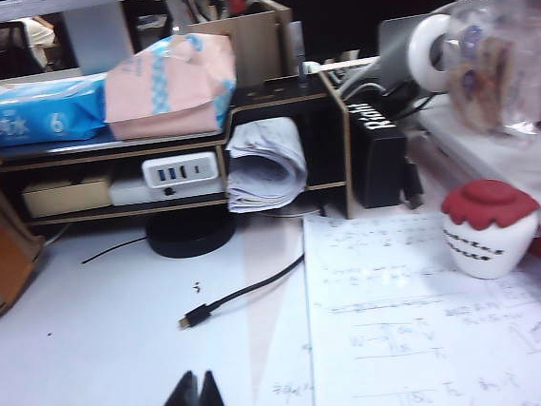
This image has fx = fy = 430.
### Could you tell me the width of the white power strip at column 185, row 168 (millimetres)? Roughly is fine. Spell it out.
thirty millimetres

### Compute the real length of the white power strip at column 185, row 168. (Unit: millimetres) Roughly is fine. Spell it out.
seventy-seven millimetres

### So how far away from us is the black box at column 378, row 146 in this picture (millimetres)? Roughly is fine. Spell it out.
four hundred forty-two millimetres

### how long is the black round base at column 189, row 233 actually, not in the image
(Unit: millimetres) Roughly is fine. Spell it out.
ninety-three millimetres

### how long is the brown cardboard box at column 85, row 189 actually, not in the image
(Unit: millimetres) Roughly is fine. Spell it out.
ninety-three millimetres

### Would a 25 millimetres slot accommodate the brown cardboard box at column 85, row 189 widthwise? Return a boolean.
false

